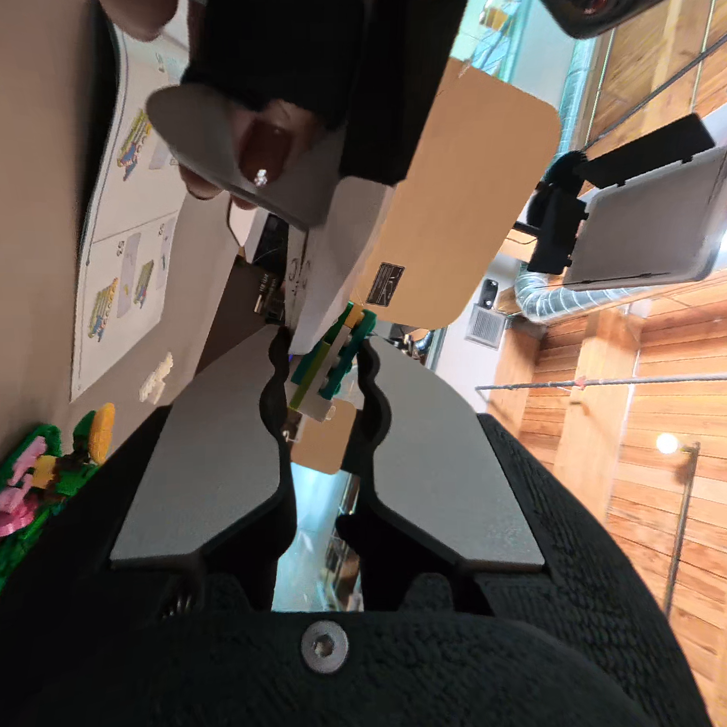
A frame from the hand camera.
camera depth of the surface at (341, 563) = 409.6 cm
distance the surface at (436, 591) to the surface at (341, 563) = 450.5 cm
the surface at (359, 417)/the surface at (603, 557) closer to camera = the surface at (603, 557)
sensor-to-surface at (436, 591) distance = 6.0 cm
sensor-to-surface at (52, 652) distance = 4.9 cm
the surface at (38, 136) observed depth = 13.7 cm
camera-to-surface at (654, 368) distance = 323.1 cm
